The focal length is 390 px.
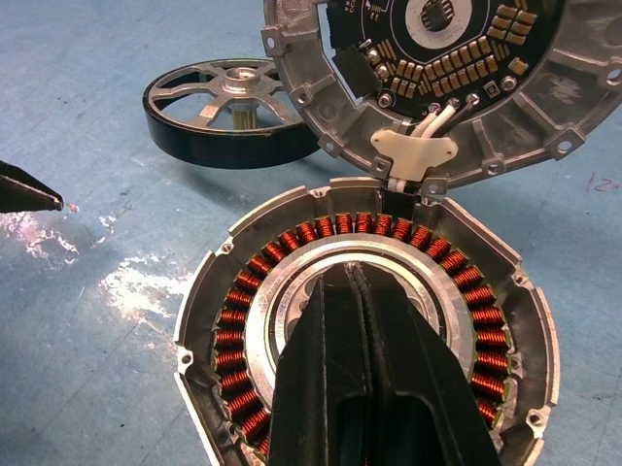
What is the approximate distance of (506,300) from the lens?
0.356ft

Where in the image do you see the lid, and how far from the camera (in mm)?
(311, 107), 120 mm

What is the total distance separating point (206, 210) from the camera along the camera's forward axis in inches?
6.83

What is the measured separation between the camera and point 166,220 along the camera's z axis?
0.567 feet

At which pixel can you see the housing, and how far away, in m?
[243,320], 0.111 m

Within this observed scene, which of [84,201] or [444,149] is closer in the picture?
[444,149]

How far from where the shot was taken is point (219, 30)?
0.258 metres

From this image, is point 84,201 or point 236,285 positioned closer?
point 236,285

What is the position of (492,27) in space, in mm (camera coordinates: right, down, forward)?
(46, -51, 94)

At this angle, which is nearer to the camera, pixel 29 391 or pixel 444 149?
pixel 444 149

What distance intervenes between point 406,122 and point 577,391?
96 mm

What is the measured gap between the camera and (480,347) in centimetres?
10.1

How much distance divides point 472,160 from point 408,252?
0.106ft

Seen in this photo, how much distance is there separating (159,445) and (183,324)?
0.047 m

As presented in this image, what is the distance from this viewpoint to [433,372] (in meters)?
0.062

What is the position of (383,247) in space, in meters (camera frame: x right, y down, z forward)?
(0.024, 0.004, 0.117)

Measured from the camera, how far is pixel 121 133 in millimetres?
212

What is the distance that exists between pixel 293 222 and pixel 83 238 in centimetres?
10.7

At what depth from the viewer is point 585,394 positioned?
11.4 cm
